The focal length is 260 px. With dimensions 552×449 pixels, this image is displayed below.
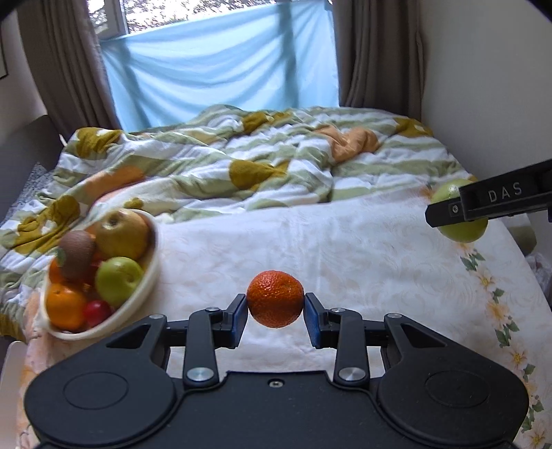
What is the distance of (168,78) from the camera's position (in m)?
1.15

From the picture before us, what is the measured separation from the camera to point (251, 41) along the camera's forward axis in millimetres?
1050

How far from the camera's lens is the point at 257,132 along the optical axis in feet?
3.17

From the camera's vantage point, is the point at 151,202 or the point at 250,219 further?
the point at 151,202

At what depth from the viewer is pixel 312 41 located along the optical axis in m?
1.06

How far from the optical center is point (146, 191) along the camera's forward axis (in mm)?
673

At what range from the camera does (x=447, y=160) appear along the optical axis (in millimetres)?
675

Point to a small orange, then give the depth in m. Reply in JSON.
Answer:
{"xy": [275, 299], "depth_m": 0.137}

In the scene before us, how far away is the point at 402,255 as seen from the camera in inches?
10.12

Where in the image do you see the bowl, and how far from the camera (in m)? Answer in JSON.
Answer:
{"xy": [151, 276], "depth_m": 0.237}

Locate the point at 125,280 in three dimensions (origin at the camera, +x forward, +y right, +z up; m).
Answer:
(0.217, -0.146, -0.038)

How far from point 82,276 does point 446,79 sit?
1321mm

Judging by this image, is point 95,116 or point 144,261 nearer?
point 144,261

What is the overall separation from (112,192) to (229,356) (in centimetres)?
77.2

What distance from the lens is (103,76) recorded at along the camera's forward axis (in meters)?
0.93

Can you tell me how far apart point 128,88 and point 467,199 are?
65.95 inches

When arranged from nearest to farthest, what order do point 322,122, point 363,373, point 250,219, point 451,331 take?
1. point 363,373
2. point 451,331
3. point 250,219
4. point 322,122

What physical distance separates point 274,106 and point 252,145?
609 millimetres

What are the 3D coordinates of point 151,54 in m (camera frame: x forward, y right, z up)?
(1.023, -0.693, 1.043)
